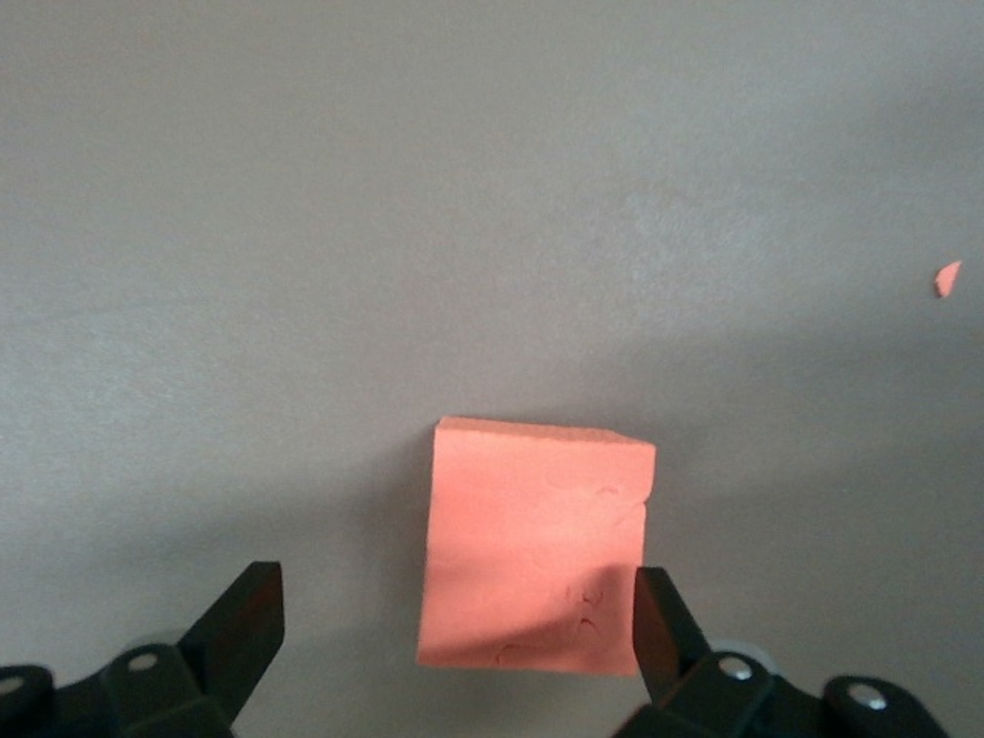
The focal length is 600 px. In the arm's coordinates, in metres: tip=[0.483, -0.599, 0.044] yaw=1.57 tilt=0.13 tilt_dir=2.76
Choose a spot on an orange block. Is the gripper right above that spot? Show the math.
Orange block: pixel (538, 506)
Where the gripper would land: (459, 600)
Offset right in the picture ≈ 0.021 m
Offset up in the picture ≈ 0.028 m
Picture right, in the arm's axes = (cos(yaw), sin(yaw)) = (cos(1.57), sin(1.57)) = (0.001, 1.000)
Picture up, in the arm's axes = (-sin(yaw), cos(yaw)) = (-1.000, 0.001)
Move = offset right × picture right + offset up × picture up = 0.021 × (0.001, 1.000) + 0.028 × (-1.000, 0.001) = (-0.028, 0.021) m
New position = tip + move = (0.483, -0.599) + (-0.028, 0.021) = (0.455, -0.578) m
Distance to move = √((-0.028)² + 0.021²) = 0.035 m
Lined up (within 0.02 m)? 0.035 ≥ 0.02, so no
